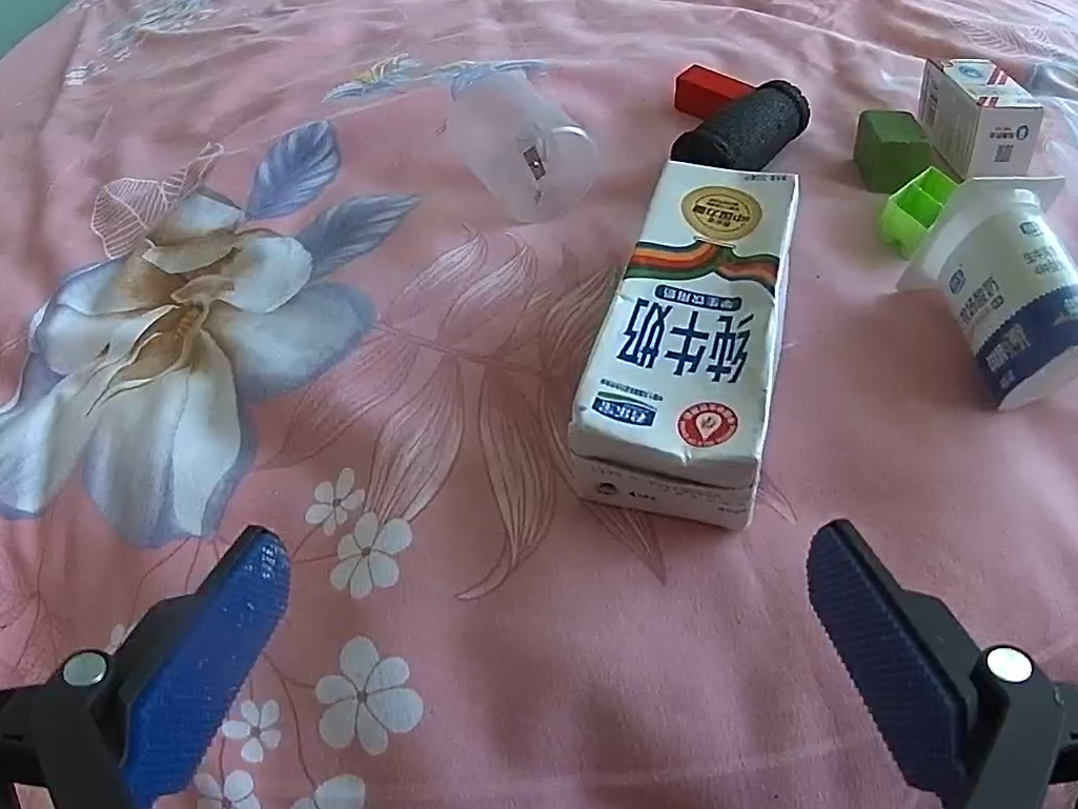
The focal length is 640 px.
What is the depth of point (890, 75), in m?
0.329
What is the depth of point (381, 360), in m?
0.209
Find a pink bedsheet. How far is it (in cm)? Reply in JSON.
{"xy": [541, 751], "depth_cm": 13.1}
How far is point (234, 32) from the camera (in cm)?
48.4
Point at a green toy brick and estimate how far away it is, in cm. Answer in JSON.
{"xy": [891, 148], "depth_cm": 25.3}
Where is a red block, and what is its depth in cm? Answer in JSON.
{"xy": [704, 92], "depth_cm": 30.6}
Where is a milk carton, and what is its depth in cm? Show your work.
Position in the image: (675, 390)
Endpoints: (602, 325), (778, 354)
Span in the image = √((778 − 602)² + (354 − 325)²) = 178 px
Actual span ≈ 4.8 cm
Distance from the camera = focal length × actual span ÷ span in the image = 640 × 4.8 ÷ 178 = 17.3 cm
